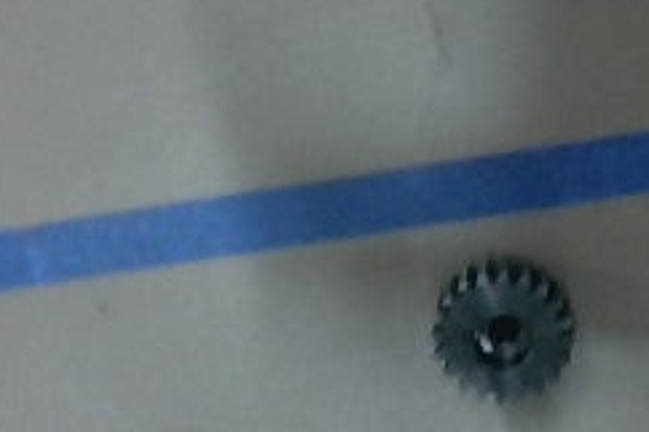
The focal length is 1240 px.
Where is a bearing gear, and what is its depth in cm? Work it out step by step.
Location: (508, 326)
Edges: (504, 258), (504, 398)
Size in pixels = 398 − 258 = 140 px
Real size ≈ 2.2 cm
Distance from the camera = focal length × real size ÷ size in pixels = 1240 × 2.2 ÷ 140 = 19.5 cm
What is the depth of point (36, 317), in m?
0.191
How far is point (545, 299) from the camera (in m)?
0.188
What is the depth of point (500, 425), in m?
0.193
